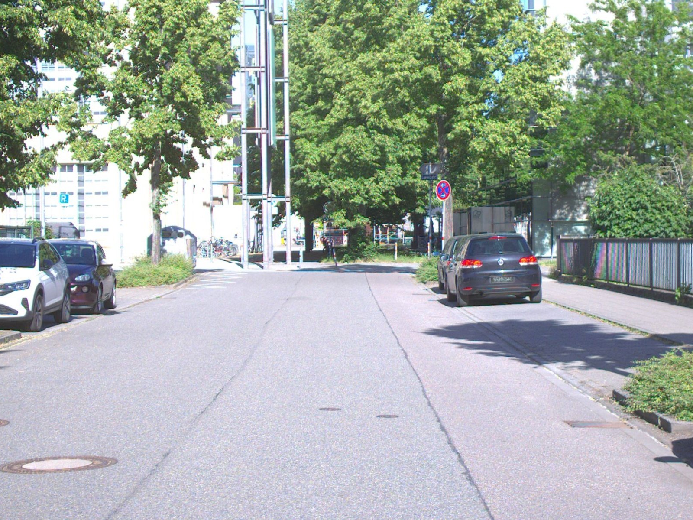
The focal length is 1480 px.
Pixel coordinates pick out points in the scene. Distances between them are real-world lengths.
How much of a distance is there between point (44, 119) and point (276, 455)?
538 inches

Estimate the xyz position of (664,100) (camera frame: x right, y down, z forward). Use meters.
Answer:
(13.16, -6.56, 61.30)

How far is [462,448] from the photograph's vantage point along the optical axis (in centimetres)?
1054

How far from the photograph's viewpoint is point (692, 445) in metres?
10.6

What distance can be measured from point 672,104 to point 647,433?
51.4 metres

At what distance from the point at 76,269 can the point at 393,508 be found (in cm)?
1871

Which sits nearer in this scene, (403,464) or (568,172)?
(403,464)

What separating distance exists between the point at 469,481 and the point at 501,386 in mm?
5393

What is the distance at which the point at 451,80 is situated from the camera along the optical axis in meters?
45.6

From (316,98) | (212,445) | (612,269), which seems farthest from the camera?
(316,98)

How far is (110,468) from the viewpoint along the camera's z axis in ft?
31.2

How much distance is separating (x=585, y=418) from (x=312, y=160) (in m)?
56.0

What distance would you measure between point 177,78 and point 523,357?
28.5m

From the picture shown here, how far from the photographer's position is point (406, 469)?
9454 mm

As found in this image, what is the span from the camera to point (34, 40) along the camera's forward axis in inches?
930

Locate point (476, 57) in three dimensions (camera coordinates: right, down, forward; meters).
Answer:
(3.77, -5.84, 43.06)

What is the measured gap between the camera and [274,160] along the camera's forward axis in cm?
7472

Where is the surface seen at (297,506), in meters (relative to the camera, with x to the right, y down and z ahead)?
(-0.27, 1.35, 8.20)

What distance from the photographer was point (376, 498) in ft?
27.9

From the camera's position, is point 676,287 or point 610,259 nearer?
point 676,287

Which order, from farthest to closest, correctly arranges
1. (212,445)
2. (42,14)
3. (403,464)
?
(42,14)
(212,445)
(403,464)

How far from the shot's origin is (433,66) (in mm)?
45333
